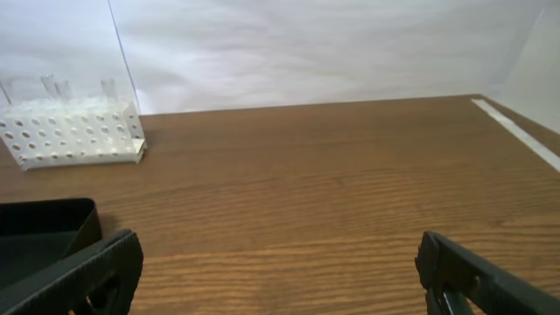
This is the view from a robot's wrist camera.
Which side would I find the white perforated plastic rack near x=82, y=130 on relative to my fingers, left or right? That's left.
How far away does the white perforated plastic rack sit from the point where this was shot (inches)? Its depth is about 16.5 in.
